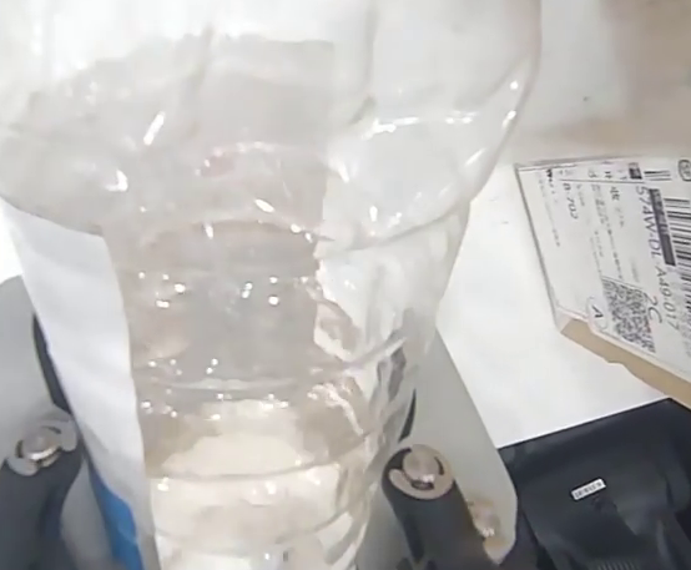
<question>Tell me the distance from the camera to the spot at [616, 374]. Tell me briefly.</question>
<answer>350 millimeters.</answer>
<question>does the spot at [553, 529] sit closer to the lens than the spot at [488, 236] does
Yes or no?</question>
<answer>no</answer>
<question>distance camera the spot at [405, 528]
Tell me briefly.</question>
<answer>Roughly 87 millimeters from the viewpoint.</answer>
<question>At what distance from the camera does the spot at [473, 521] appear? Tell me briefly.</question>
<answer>Roughly 87 millimeters.</answer>
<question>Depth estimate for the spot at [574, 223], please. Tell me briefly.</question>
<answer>About 269 millimeters from the camera.</answer>
